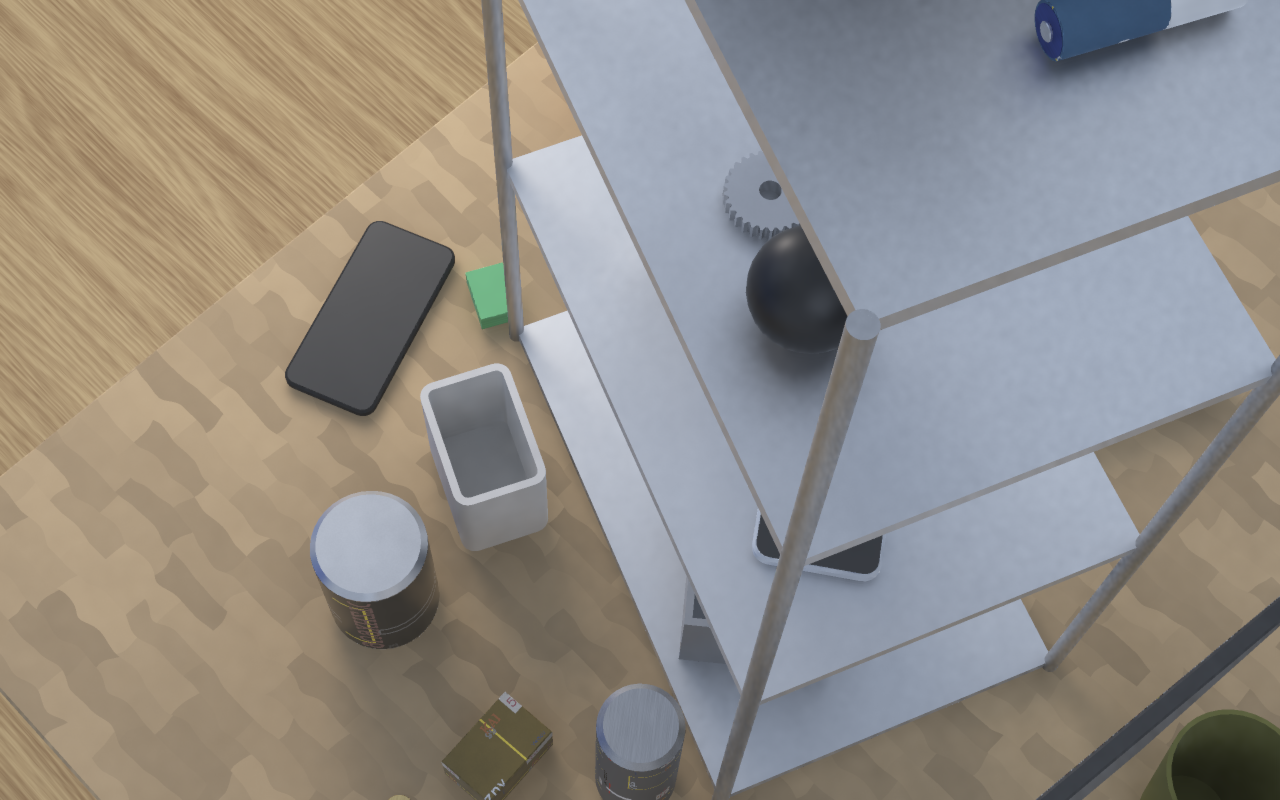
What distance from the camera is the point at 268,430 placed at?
131.9 centimetres

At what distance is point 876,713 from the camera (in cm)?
123.7

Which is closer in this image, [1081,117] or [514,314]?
[1081,117]

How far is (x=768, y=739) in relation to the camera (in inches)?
48.32

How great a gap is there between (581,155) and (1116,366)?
416 mm

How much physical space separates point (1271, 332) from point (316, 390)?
697 mm

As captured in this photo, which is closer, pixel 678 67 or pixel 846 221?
pixel 846 221

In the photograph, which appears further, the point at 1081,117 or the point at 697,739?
the point at 697,739

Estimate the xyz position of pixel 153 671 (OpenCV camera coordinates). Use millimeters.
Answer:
(-325, 181, 1245)

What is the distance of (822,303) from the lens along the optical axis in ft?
2.60

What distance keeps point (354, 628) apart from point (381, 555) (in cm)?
7.7

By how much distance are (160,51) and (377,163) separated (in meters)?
0.34

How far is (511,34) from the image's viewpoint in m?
2.49

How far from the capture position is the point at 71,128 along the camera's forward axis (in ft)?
7.92

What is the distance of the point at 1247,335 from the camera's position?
0.85 meters

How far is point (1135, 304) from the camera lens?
2.796 ft

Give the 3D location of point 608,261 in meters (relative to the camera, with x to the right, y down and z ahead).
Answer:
(-0.019, -0.083, 1.113)
